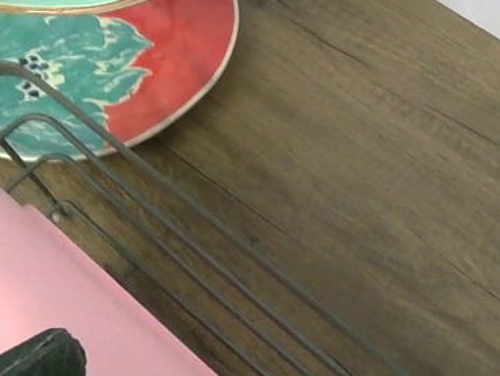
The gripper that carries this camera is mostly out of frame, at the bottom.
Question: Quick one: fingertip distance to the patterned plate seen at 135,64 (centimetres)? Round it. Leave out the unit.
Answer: 32

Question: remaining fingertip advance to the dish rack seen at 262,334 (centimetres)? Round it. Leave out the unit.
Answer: 16

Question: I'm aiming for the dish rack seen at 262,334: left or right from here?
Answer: left

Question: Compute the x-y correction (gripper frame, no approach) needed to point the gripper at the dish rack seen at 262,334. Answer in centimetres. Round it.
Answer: 3 to the left, 14 down

